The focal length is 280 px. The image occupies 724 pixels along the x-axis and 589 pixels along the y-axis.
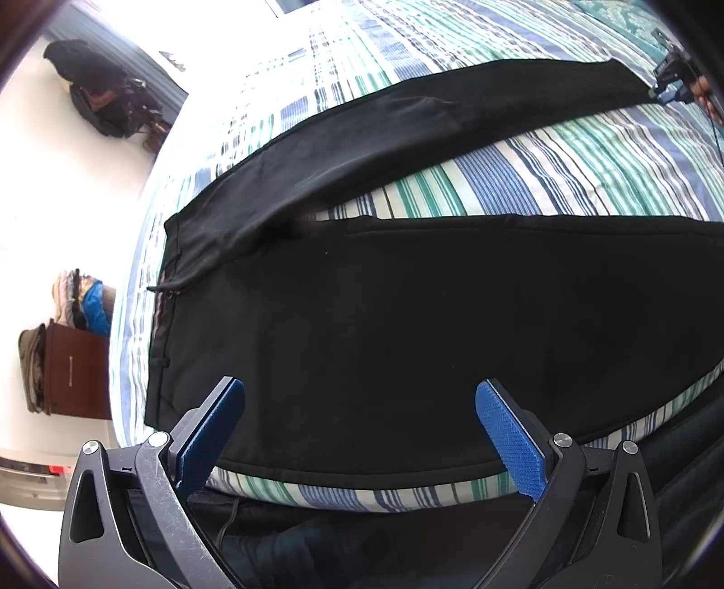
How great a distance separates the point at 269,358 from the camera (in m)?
0.23

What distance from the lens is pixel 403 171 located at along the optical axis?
0.845 ft

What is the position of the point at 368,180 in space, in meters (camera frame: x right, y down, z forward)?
(0.010, -0.120, 0.262)

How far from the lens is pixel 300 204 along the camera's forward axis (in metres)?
0.26

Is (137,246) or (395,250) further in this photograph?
(137,246)

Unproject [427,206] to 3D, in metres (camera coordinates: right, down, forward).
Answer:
(0.062, -0.083, 0.234)

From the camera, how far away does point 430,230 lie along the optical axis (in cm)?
21.6

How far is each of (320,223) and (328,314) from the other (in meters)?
0.09

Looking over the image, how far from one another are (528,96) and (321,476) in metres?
0.46

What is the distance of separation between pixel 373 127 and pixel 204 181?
1.045 ft

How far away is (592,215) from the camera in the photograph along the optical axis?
0.576ft

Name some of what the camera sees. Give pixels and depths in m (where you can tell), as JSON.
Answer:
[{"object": "black fabric pants", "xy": [407, 326], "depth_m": 0.202}, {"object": "dark brown wooden dresser", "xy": [75, 369]}]

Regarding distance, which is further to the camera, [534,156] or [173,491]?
[534,156]

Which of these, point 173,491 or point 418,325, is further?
point 418,325

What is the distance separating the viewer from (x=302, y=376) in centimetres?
21.6

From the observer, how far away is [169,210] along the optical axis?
441mm

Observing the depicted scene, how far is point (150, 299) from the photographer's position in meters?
0.37

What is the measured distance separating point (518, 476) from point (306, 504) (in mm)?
210
